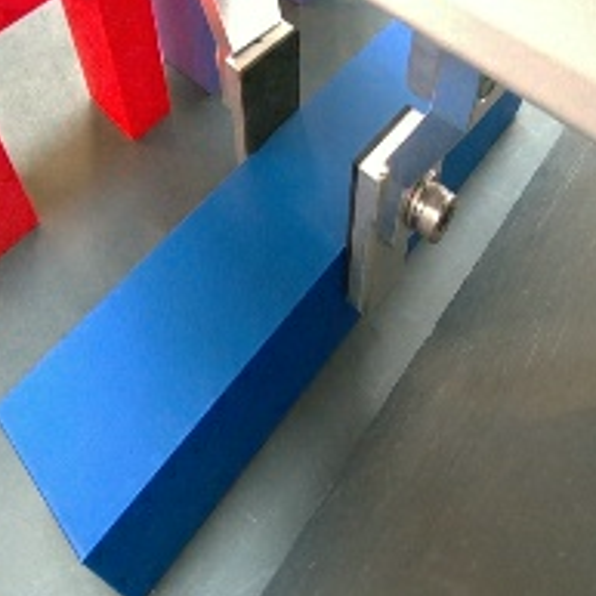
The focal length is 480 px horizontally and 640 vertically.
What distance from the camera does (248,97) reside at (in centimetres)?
13.3

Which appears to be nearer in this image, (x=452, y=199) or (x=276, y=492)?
(x=452, y=199)

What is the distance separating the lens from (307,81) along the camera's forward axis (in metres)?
0.213

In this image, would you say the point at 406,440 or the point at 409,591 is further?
the point at 406,440

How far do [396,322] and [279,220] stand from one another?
5.4 centimetres

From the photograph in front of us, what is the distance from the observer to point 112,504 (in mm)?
96

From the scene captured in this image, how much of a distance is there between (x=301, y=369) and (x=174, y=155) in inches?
3.73

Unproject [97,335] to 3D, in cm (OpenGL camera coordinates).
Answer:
(-4.8, -0.7, -11.3)

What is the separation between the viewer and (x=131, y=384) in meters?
0.107

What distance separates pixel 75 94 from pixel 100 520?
16.1cm

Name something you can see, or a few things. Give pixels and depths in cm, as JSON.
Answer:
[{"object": "bar", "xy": [325, 146], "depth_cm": 14.0}]

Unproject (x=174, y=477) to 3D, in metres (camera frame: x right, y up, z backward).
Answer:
(-0.028, -0.030, -0.106)

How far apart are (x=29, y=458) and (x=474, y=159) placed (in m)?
0.165

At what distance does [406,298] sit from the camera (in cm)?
16.6

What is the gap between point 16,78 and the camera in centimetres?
21.2

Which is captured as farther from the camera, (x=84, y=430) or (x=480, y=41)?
(x=84, y=430)

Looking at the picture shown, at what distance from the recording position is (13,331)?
0.516 feet

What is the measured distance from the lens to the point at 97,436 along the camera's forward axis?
102 millimetres
